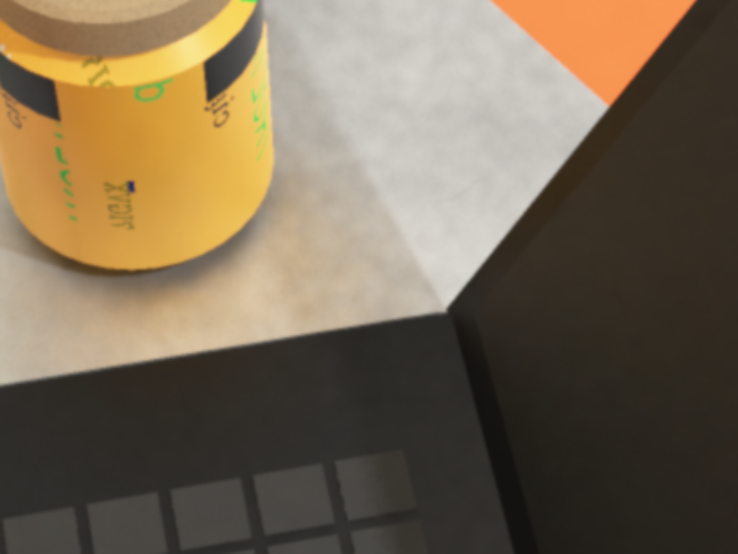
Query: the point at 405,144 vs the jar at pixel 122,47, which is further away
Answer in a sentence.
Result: Of the point at 405,144 and the jar at pixel 122,47, the more distant from the viewpoint is the point at 405,144.
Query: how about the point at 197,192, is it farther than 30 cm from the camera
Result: yes
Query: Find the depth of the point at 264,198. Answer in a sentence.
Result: Judging by eye, the point at 264,198 is 63.9 cm from the camera.
